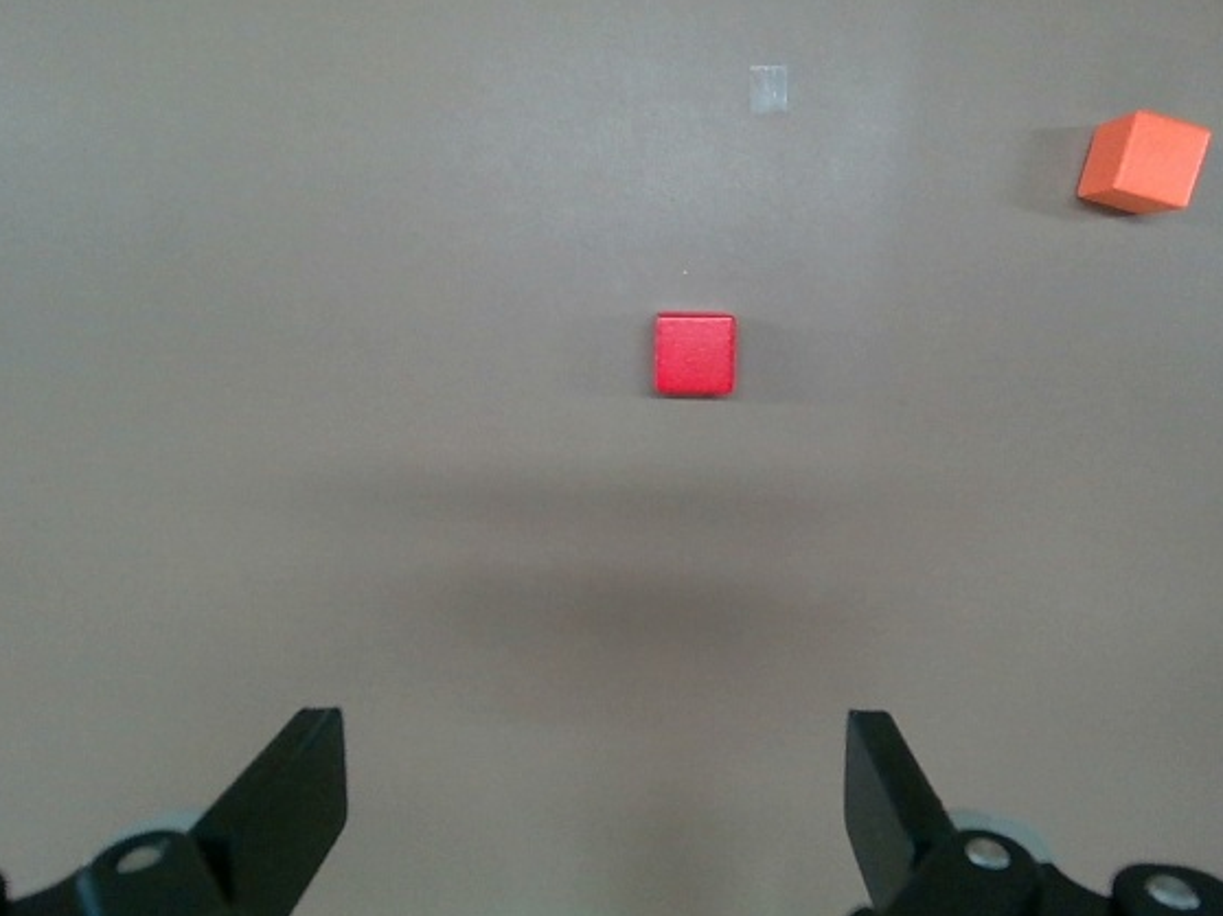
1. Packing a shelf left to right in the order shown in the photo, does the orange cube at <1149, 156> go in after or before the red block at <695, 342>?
after
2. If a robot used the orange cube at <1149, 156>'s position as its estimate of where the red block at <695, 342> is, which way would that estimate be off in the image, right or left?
right
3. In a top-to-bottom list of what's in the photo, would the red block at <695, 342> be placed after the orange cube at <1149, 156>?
yes
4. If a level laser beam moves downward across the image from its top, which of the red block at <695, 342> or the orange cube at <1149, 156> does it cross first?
the orange cube
